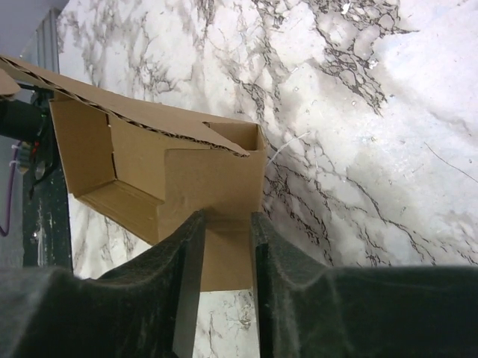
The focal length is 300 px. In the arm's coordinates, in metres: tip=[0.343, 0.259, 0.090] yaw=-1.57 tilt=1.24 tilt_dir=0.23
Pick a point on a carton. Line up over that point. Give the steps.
Carton: at (178, 158)
Spot straight below the gripper: (235, 218)
Gap right in the picture ≈ -0.012 m
Gap up in the picture ≈ 0.026 m
Picture right, in the arm's axes = (cos(yaw), sin(yaw)) = (cos(-1.57), sin(-1.57)) = (0.001, -1.000)
Picture up, in the arm's axes = (-sin(yaw), cos(yaw)) = (1.000, 0.001)
Move = gap right × picture right + gap up × picture up = -0.012 × (0.001, -1.000) + 0.026 × (1.000, 0.001) = (0.026, 0.012) m
Target = tip + move = (0.343, 0.259) + (0.026, 0.012) = (0.369, 0.271) m
Length of the move = √(0.026² + 0.012²) = 0.029 m
Lined up before the move (within 0.02 m)? 0.029 ≥ 0.02, so no
